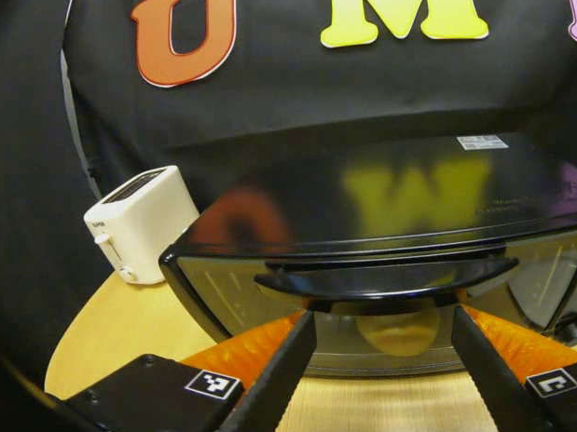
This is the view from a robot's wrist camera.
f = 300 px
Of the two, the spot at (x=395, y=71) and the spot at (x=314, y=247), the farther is the spot at (x=395, y=71).
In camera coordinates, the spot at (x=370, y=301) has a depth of 12.2 cm.
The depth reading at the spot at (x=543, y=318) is 14.2 cm.
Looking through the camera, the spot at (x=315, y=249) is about 15.4 cm away.
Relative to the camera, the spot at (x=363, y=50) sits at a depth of 42.7 cm.
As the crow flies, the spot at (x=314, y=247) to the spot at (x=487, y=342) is 9.9 cm.
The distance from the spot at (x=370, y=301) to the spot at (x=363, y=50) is 48.2 cm.
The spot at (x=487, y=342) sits 8.9 cm from the camera.
